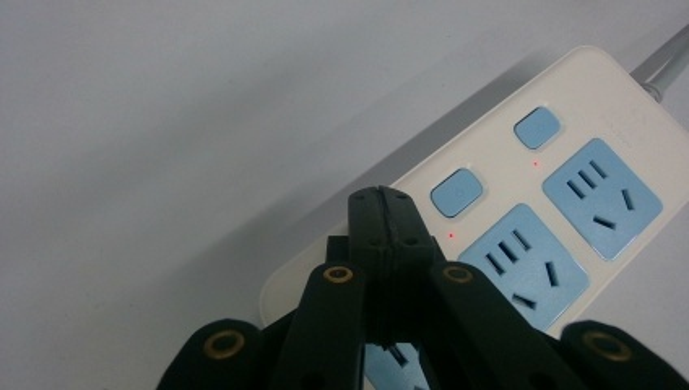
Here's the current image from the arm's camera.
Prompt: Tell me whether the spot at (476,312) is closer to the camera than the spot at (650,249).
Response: Yes.

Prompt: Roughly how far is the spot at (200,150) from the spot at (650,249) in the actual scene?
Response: Approximately 0.197 meters.

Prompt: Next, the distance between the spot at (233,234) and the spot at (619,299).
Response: Approximately 0.160 meters.

